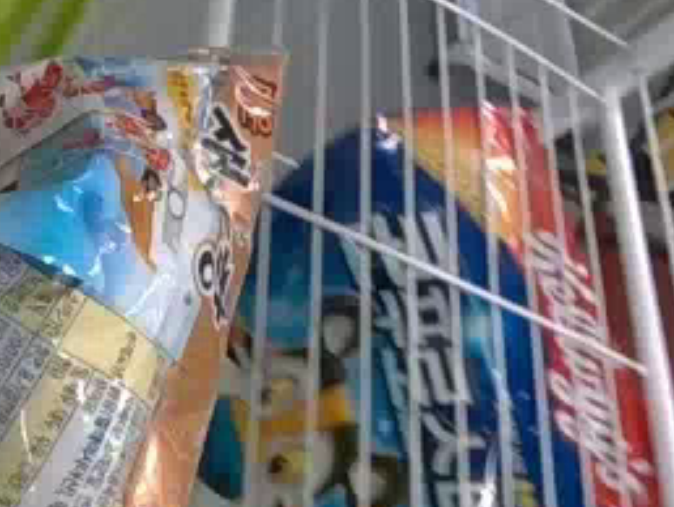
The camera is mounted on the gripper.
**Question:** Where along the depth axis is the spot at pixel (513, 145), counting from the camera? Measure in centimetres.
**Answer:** Around 54.4 cm.

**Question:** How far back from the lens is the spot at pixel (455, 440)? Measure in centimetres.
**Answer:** The camera is 46.9 cm from the spot at pixel (455, 440).

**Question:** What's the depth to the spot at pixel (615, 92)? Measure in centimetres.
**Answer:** Estimated at 59.7 cm.

